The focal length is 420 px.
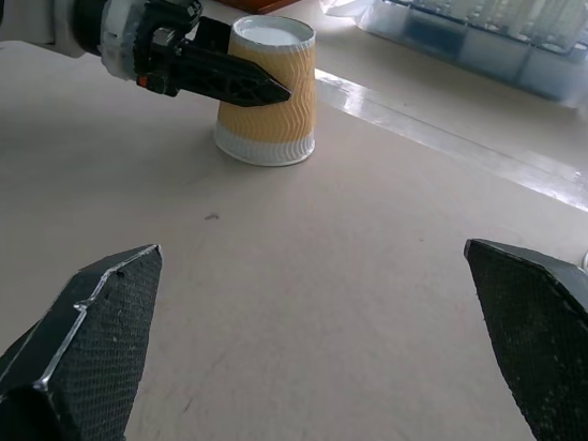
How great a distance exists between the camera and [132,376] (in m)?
0.08

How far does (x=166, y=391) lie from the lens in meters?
0.18

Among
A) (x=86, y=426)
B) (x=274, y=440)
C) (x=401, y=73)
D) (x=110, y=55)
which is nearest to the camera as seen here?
(x=86, y=426)

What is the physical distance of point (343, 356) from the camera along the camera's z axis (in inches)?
7.86

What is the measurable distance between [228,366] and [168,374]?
0.086 ft

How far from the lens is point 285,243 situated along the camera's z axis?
0.25 metres

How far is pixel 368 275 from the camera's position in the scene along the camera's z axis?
0.777 feet

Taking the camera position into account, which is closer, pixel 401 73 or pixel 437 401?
pixel 437 401

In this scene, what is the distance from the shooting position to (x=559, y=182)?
0.33 meters

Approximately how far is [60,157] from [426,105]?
307mm

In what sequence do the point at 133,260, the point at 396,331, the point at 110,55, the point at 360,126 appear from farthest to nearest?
1. the point at 360,126
2. the point at 110,55
3. the point at 396,331
4. the point at 133,260

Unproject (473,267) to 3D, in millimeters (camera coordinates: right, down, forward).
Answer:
(42, 11, 101)

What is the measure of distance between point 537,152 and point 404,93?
0.407 ft

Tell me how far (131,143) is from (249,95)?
0.09 m

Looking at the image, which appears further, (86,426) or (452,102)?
(452,102)

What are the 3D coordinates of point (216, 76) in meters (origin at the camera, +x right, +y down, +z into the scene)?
(-0.048, -0.090, 0.259)

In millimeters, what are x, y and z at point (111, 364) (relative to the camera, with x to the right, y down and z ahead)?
(-31, 25, 72)

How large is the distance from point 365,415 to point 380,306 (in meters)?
0.06

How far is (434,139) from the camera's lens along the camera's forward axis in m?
0.35

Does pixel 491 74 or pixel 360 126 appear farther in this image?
pixel 491 74

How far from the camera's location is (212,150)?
30.2 centimetres

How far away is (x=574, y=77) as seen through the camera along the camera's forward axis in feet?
1.40
